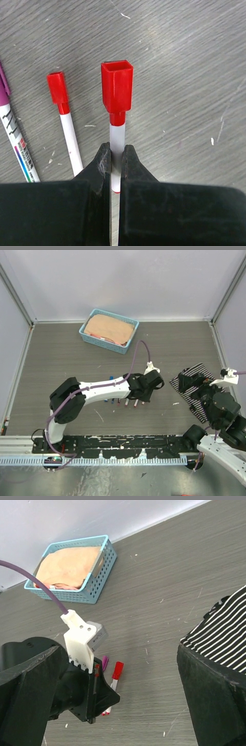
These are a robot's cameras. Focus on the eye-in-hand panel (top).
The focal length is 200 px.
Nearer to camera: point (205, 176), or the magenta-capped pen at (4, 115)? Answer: the magenta-capped pen at (4, 115)
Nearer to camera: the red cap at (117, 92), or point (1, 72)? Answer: the red cap at (117, 92)
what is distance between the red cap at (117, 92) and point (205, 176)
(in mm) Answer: ~171 mm
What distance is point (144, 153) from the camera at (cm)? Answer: ~19.9 cm
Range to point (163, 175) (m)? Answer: ~0.212 m
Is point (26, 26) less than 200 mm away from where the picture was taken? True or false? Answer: true
